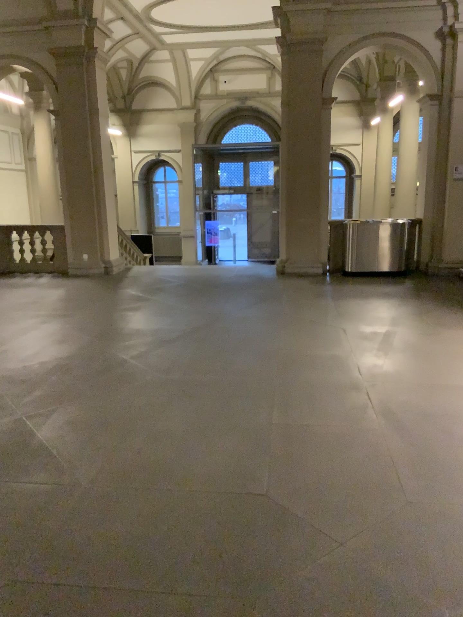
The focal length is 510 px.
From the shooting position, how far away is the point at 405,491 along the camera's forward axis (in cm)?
270

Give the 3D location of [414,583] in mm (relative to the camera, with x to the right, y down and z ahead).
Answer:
(746, 1141, 2086)

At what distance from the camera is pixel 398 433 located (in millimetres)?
3346

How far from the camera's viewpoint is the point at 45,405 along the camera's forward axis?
12.8ft

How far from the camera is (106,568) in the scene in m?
2.20

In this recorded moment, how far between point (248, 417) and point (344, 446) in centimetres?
75

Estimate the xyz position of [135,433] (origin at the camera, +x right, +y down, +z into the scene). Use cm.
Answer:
(-64, 88, 343)

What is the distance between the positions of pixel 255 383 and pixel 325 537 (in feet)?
6.55

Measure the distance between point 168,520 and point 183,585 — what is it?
0.43 metres

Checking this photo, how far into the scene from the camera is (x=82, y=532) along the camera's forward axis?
243 cm

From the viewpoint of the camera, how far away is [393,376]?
440cm

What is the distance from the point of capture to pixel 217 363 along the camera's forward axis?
4801 mm

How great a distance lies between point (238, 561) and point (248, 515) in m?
0.32

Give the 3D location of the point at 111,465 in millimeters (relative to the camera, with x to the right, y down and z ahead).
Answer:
(-703, 961, 3027)

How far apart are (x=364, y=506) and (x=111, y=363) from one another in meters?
2.89

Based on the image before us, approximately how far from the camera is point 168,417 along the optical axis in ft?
12.1

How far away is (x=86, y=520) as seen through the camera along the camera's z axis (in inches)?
99.1
